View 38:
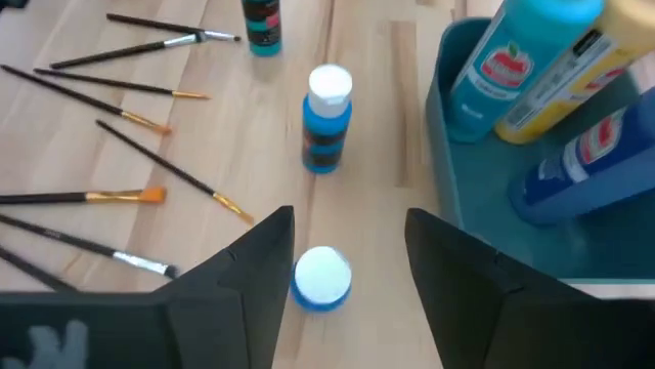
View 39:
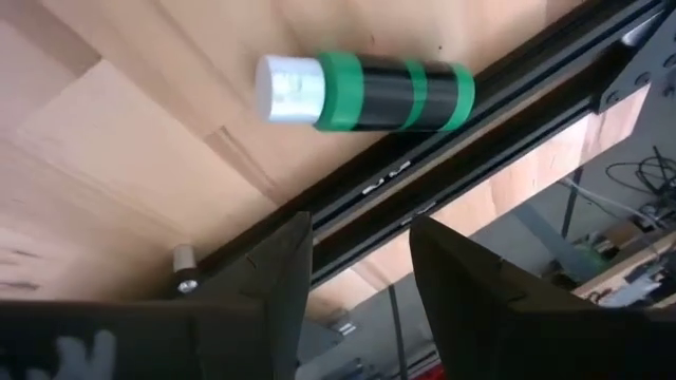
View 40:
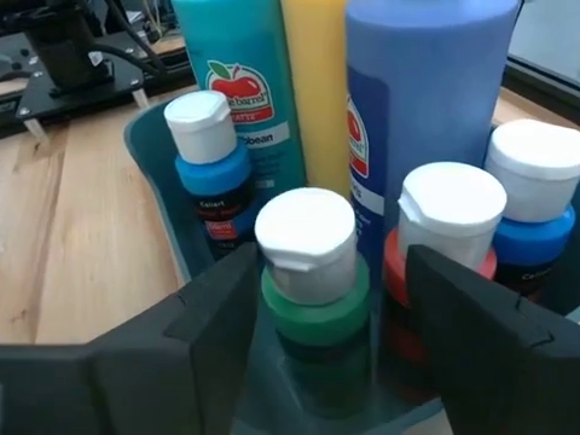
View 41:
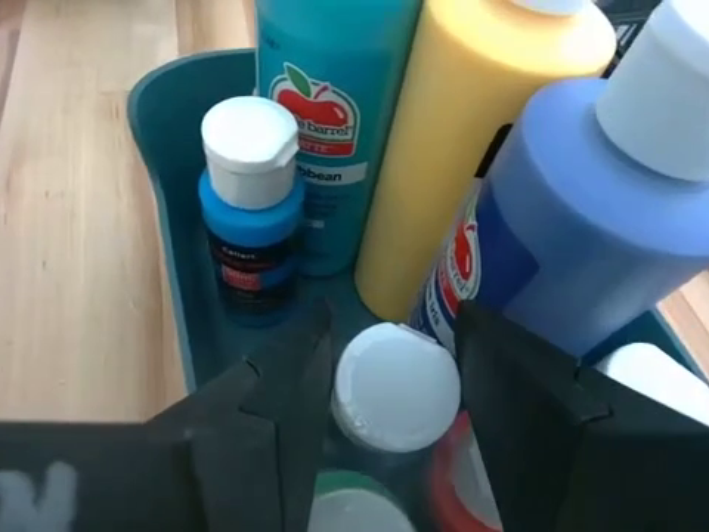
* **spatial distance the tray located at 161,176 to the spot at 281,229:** 0.063 metres
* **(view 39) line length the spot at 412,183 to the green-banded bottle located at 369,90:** 0.107 metres
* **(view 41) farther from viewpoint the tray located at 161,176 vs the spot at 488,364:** the tray located at 161,176
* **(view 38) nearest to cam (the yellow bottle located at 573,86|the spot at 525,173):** the yellow bottle located at 573,86
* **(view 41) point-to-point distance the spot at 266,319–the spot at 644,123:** 0.157 metres
